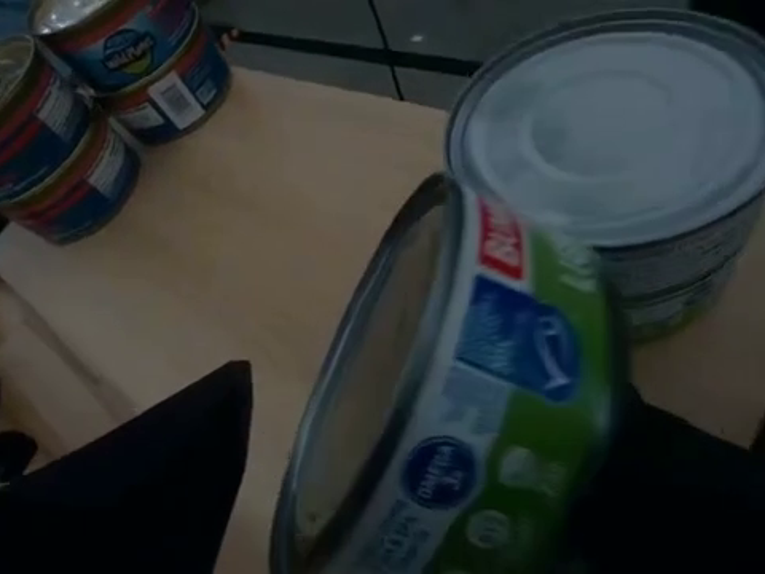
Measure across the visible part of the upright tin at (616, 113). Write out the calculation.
Actual size: about 8.4 cm
Opposite edges: (531, 37), (750, 233)
Size in pixels = sqrt((750 - 531)^2 + (233 - 37)^2) = 294 px
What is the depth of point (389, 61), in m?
1.695
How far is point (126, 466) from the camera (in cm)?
6.1
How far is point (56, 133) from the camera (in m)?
0.259
